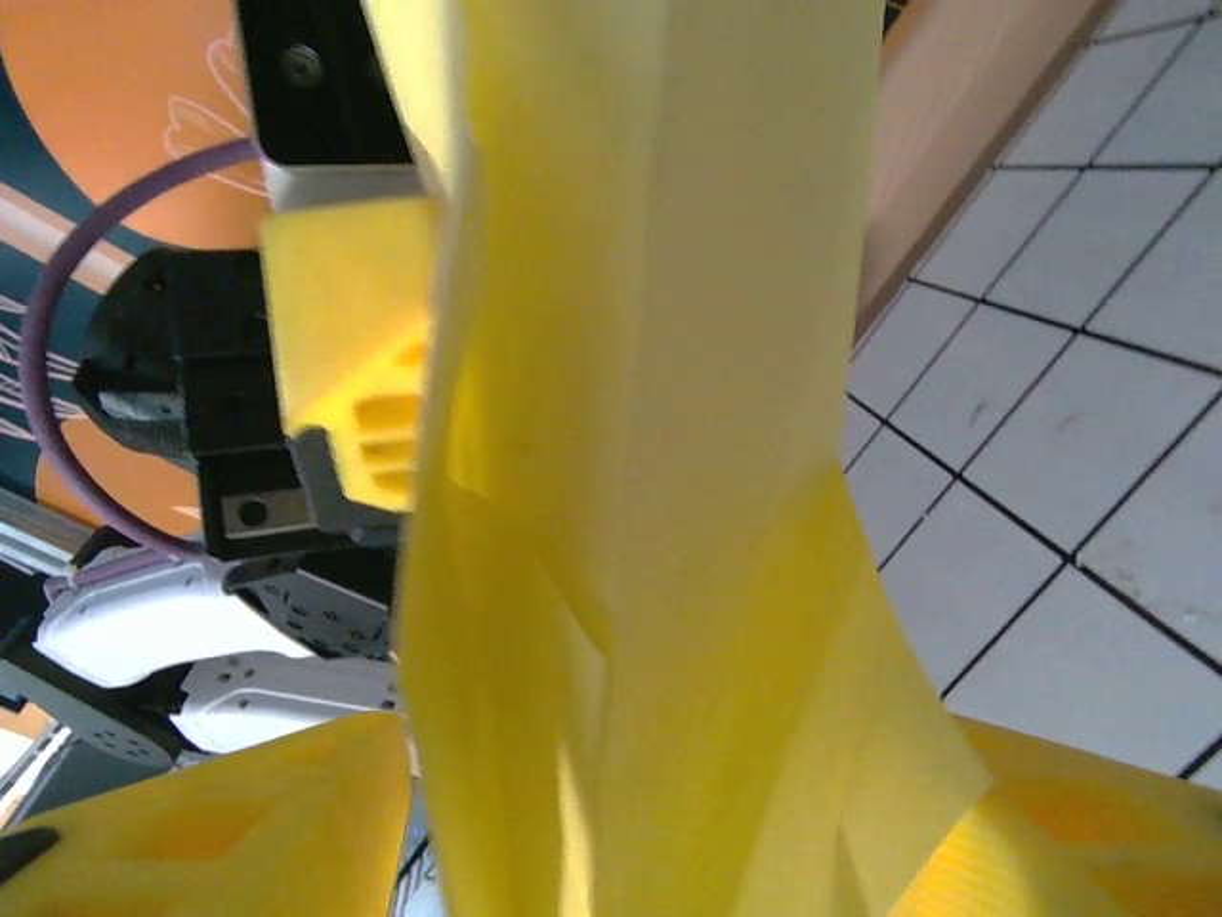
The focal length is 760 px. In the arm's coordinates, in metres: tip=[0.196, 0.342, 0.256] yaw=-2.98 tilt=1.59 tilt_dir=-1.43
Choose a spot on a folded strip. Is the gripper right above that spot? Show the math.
Folded strip: pixel (631, 478)
Going straight down, the gripper lands: below the image
Offset right in the image ~ 0.029 m
Offset up in the image ~ 0.002 m
Image right, in the arm's axes = (cos(yaw), sin(yaw)) = (cos(-2.98), sin(-2.98)) = (-0.987, -0.161)
Image up, in the arm's axes = (-sin(yaw), cos(yaw)) = (0.161, -0.987)
Move = offset right * image right + offset up * image up = 0.029 * (-0.987, -0.161) + 0.002 * (0.161, -0.987) = (-0.028, -0.007) m
Target = tip + move = (0.196, 0.342) + (-0.028, -0.007) = (0.168, 0.335) m
Distance to move = sqrt((-0.028)**2 + (-0.007)**2) = 0.029 m
Lined up (within 0.02 m)? 0.029 >= 0.02, so no
